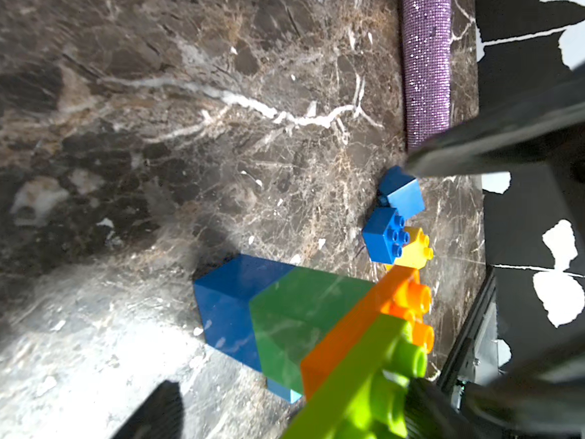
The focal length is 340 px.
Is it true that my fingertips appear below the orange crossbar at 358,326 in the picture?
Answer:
yes
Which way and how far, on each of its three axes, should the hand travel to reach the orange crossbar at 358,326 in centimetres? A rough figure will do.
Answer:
2 centimetres to the right, 1 centimetre up, 1 centimetre forward
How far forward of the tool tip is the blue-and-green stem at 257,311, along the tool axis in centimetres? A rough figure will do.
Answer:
4 centimetres
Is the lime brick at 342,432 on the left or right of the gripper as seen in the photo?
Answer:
right
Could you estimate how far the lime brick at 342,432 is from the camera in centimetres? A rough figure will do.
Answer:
7 centimetres
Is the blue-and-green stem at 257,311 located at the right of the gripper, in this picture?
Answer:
no
